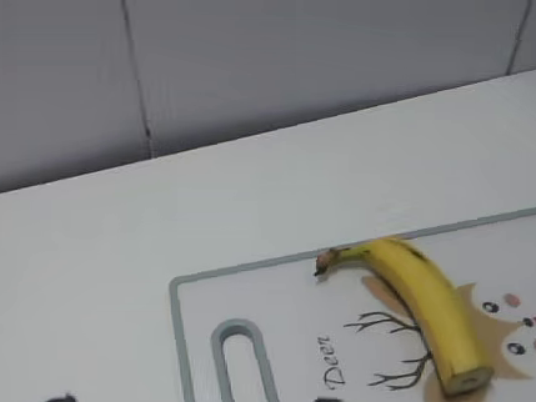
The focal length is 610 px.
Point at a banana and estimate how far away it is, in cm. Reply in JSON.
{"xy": [436, 306], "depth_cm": 43.6}
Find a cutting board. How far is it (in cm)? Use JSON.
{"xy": [272, 337], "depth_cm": 48.0}
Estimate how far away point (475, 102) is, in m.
0.633
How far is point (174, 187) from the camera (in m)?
0.620
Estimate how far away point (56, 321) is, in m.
0.527
